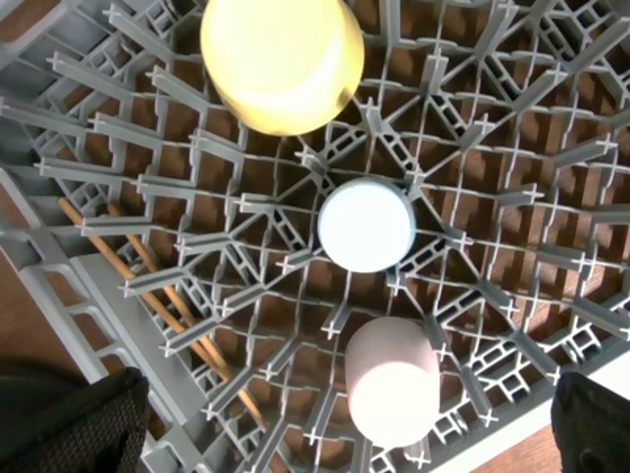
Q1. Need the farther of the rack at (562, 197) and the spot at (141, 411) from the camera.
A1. rack at (562, 197)

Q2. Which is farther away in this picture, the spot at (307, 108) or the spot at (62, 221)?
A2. spot at (62, 221)

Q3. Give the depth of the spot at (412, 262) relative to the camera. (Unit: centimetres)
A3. 35.2

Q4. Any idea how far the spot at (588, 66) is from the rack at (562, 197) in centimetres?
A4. 10.3

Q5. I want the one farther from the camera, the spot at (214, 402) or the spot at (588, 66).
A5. spot at (214, 402)

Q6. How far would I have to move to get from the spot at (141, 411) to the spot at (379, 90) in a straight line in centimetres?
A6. 31.0

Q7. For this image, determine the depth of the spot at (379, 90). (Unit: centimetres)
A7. 34.7

